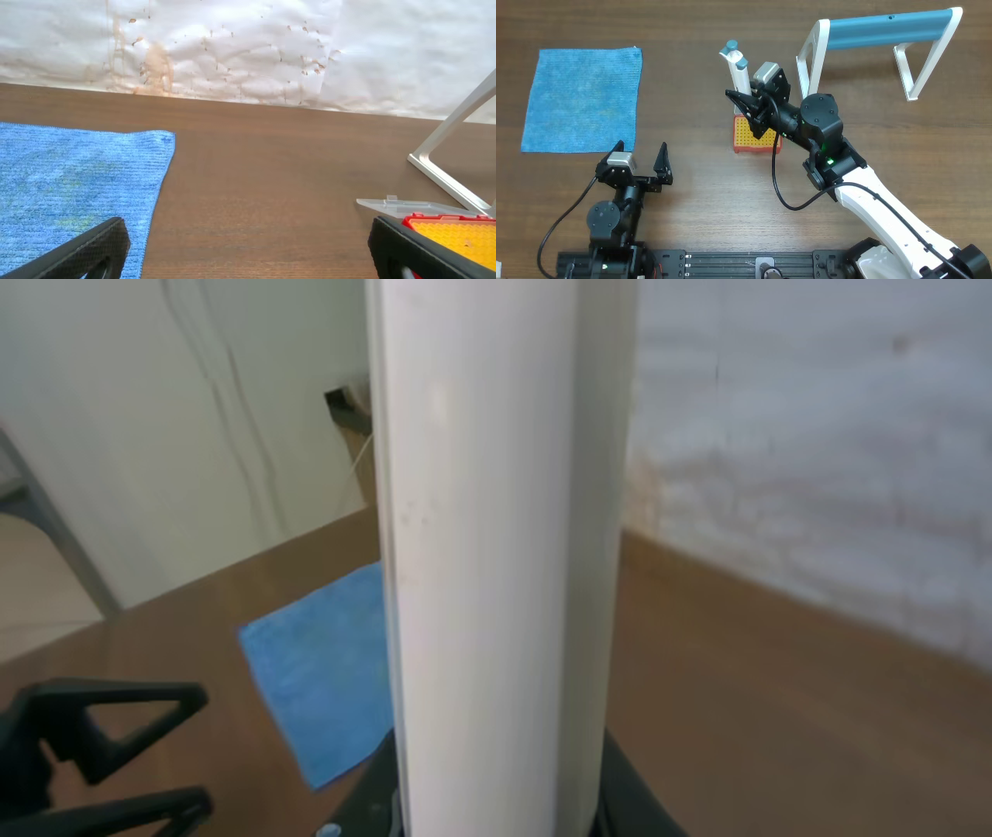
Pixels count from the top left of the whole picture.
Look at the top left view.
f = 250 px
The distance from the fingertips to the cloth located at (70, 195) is 297 mm.
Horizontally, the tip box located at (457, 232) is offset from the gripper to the right.
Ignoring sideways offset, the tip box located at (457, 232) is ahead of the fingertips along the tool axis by 130 mm.
